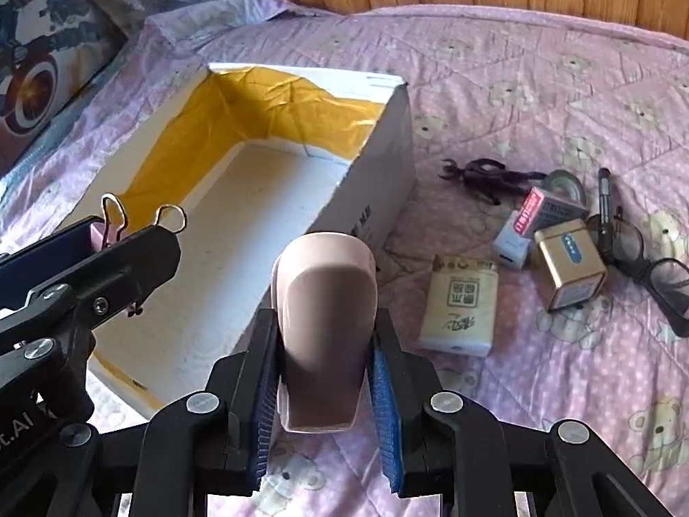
Measured side to side, is the pale pink stapler at (325, 275) larger than 0.39 in?

yes

Guess how far the box at (267, 154) is from the lens. Measure in inches.

approximately 19.5 in

